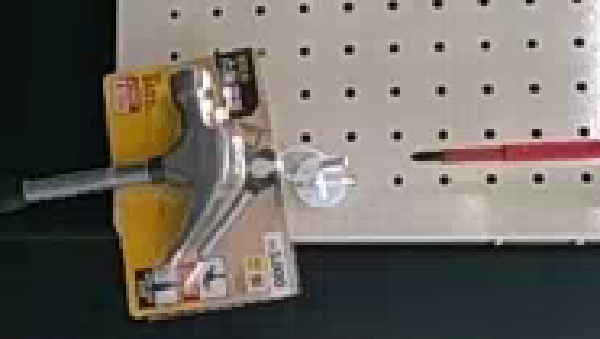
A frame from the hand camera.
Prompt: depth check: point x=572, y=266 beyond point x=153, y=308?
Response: Yes.

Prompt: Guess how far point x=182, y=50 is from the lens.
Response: Roughly 47.2 centimetres.

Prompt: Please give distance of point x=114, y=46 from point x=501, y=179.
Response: Roughly 28.0 centimetres.

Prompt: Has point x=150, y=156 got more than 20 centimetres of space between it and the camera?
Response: Yes.

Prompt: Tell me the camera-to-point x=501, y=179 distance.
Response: Roughly 46.4 centimetres.

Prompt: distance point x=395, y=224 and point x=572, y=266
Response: Roughly 12.8 centimetres.

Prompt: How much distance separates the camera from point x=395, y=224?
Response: Roughly 45.8 centimetres.

